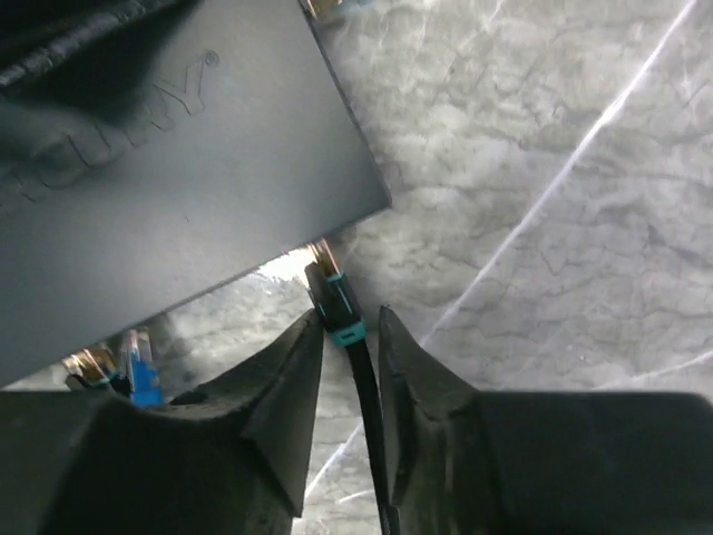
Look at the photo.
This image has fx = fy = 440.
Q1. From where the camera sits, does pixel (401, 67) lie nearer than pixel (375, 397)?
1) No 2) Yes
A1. 2) Yes

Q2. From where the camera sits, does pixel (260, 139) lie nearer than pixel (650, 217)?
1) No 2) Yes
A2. 2) Yes

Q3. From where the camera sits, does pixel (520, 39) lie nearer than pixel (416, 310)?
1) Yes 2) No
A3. 1) Yes

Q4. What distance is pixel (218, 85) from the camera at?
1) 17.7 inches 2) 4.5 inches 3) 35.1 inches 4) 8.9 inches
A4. 2) 4.5 inches

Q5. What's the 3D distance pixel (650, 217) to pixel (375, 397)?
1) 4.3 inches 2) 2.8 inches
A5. 1) 4.3 inches

